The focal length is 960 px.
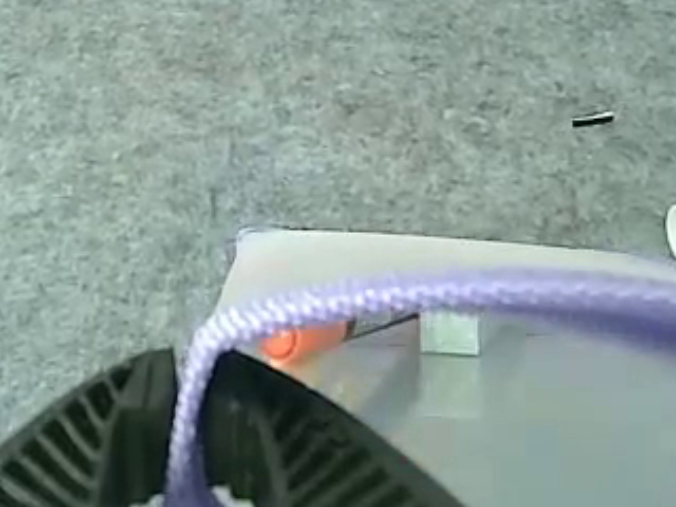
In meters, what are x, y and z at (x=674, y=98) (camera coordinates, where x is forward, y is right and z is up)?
(0.302, 0.101, 0.047)

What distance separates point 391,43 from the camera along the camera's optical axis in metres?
0.291

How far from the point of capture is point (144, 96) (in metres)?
0.277

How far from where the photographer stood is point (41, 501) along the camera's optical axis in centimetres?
9.9

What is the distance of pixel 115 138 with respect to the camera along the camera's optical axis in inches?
10.77

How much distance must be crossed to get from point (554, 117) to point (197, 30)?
0.110 meters

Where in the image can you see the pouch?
[594, 442]

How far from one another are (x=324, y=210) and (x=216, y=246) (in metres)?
0.033

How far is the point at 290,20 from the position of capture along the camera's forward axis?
0.287m

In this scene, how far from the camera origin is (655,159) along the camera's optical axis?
0.298m

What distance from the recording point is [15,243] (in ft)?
0.866

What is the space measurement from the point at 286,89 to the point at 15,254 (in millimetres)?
92

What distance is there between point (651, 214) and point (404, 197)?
73mm

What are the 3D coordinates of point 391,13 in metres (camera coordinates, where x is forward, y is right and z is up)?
(0.293, 0.016, 0.073)

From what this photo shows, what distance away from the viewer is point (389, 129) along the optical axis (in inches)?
11.31
